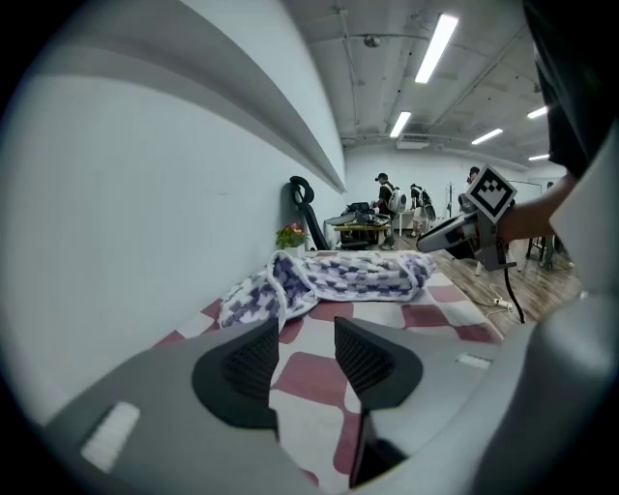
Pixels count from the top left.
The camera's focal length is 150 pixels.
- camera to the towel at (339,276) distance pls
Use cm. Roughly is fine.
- Somewhere near 34 centimetres.
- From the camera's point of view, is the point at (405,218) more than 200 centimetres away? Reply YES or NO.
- YES.
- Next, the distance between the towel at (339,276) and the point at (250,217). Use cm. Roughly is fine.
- About 42 centimetres, straight-line.
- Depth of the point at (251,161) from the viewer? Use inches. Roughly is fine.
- I'd say 21 inches.
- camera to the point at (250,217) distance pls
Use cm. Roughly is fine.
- Close to 56 centimetres.
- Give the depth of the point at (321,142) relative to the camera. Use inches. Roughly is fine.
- That's 44 inches.
